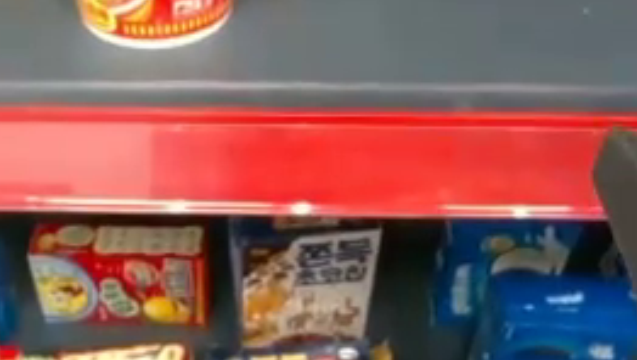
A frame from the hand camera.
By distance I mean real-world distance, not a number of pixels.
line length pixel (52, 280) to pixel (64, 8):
15.4in
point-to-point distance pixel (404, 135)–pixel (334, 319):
14.7in
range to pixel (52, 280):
26.0in
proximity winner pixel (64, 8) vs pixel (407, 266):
Pixel (64, 8)
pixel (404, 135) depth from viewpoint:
11.8in
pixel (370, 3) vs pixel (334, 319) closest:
Pixel (370, 3)
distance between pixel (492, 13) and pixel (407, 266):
17.7in
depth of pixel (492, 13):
13.3in
